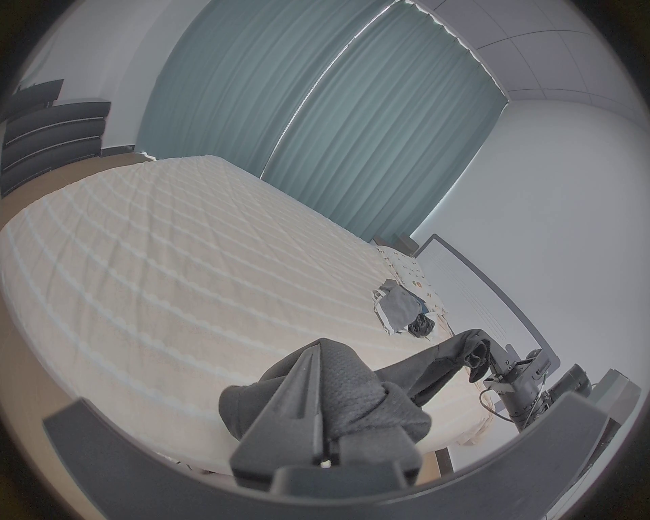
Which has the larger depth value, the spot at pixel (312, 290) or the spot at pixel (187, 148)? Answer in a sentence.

The spot at pixel (187, 148) is the farther one.

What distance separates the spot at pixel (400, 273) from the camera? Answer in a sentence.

Its depth is about 4.0 feet.

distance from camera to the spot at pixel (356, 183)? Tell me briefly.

Roughly 5.3 feet.

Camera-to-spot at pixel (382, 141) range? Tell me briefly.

Estimated at 4.6 feet.

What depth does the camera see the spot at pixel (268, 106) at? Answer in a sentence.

I'd estimate 3.9 feet.

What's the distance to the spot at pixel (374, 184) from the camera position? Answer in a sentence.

It's 5.3 feet away.

